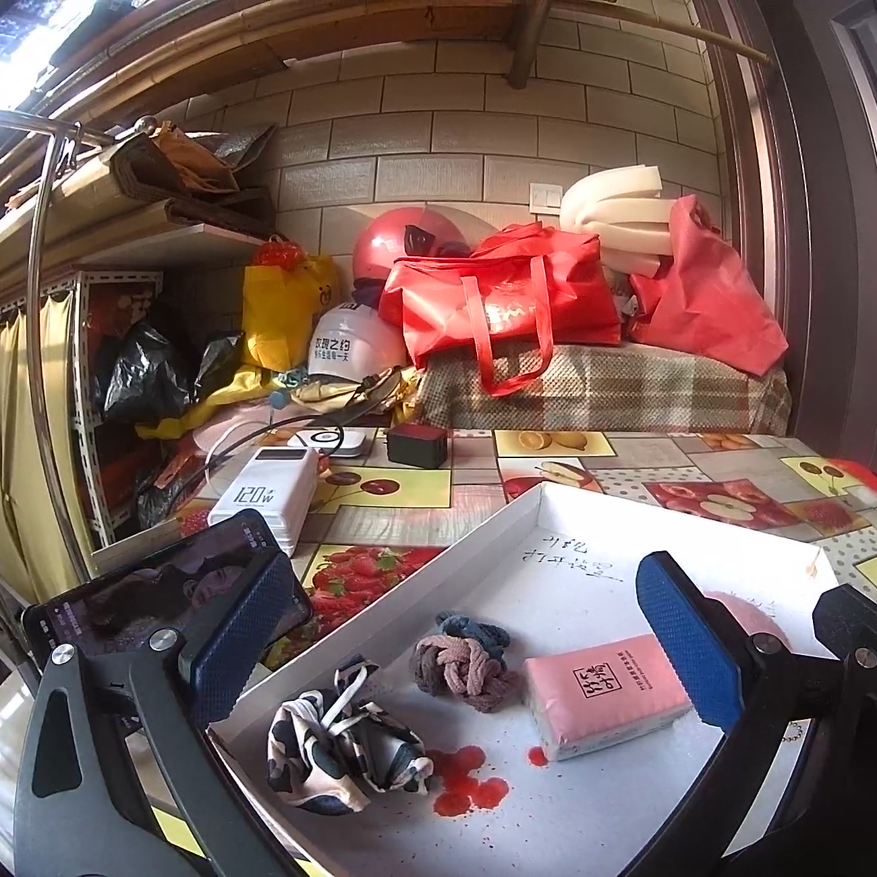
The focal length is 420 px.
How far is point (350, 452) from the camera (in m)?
0.490
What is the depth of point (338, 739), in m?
0.122
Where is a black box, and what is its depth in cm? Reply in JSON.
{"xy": [419, 446], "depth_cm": 47.6}
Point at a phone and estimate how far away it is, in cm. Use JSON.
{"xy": [141, 589], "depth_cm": 14.7}
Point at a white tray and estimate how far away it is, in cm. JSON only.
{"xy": [550, 607], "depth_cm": 24.7}
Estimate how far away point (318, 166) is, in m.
0.877
